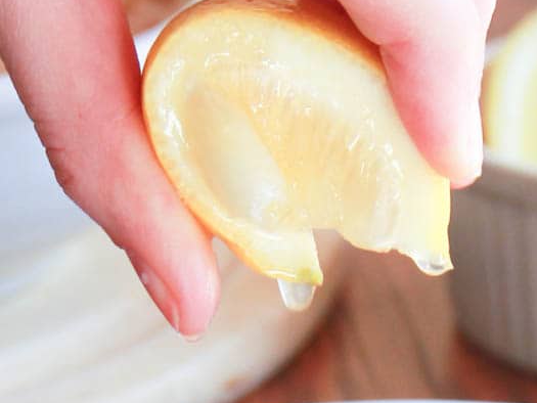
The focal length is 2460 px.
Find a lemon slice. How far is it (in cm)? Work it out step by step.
Pixel: (289, 138)
Opposite edges: (170, 25), (434, 273)
Size in pixels = sqrt((434 - 170)^2 + (273 - 25)^2) = 362 px
Real size: about 5.9 cm
Depth = focal length * real size / size in pixels = 2460 * 5.9 / 362 = 40.1 cm
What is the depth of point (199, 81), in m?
0.396
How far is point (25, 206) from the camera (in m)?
0.591
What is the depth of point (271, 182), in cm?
40.6
